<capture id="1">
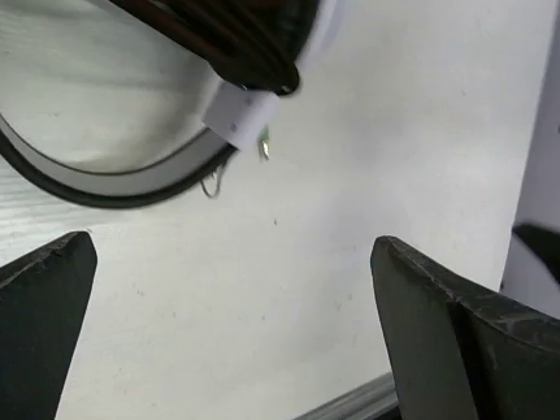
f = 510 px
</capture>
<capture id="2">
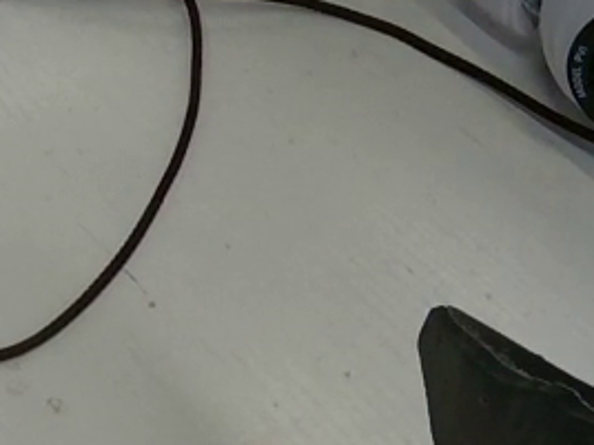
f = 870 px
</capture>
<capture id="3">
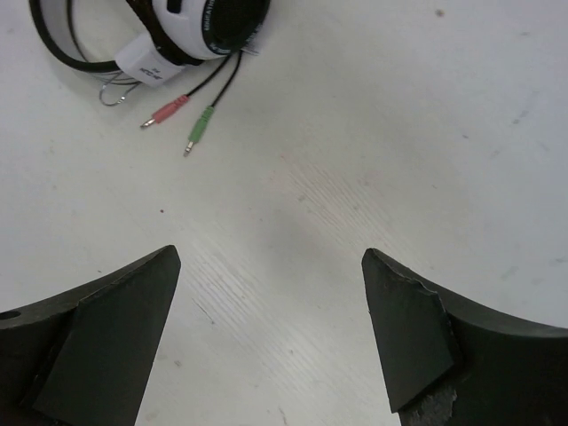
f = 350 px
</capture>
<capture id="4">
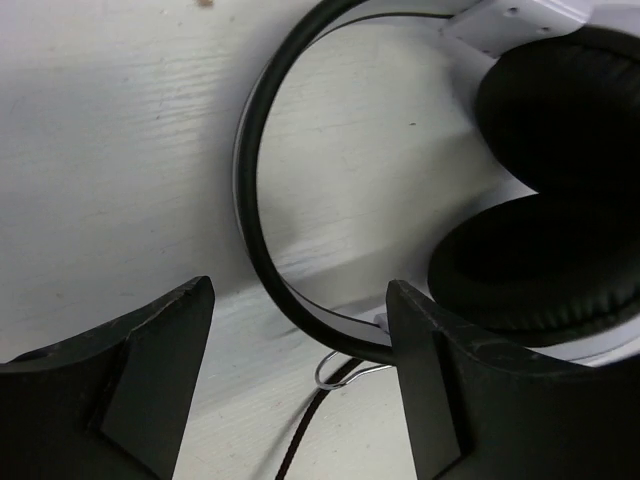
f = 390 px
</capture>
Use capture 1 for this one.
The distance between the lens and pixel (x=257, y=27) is 8.4 in.
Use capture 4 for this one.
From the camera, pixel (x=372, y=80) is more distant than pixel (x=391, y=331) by 1.6 in.
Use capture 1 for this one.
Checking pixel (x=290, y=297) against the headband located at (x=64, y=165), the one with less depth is the headband located at (x=64, y=165).
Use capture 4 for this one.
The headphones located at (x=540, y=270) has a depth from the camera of 6.5 in.
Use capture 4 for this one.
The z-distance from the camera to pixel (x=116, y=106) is 5.2 in.
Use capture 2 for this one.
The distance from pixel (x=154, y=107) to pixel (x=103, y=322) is 3.5 in.
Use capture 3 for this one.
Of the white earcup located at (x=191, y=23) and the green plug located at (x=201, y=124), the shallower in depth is the white earcup.
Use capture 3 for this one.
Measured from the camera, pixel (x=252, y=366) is 11.9 in away.
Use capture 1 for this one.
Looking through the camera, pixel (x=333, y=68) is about 15.2 in away.
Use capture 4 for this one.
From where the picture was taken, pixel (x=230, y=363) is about 7.1 in away.
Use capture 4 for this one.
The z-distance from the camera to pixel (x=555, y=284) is 6.0 in.
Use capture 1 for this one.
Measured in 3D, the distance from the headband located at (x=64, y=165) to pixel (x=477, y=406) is 9.4 in.
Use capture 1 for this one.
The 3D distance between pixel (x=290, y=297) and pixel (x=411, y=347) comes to 12.0 in.
